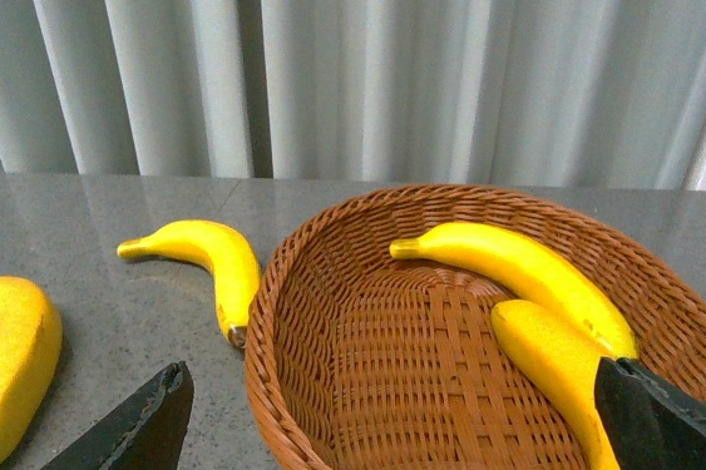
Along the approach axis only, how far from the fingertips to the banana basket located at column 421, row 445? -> about 0.105 metres
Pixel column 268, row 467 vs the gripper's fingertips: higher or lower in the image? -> lower
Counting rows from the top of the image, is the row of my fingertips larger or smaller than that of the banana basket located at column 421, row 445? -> smaller
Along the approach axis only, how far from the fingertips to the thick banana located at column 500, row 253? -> about 0.253 metres
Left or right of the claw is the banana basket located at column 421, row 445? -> right
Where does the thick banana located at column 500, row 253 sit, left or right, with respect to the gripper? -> right
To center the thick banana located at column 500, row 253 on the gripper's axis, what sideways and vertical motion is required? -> 0.114 metres to the right and 0.115 metres down
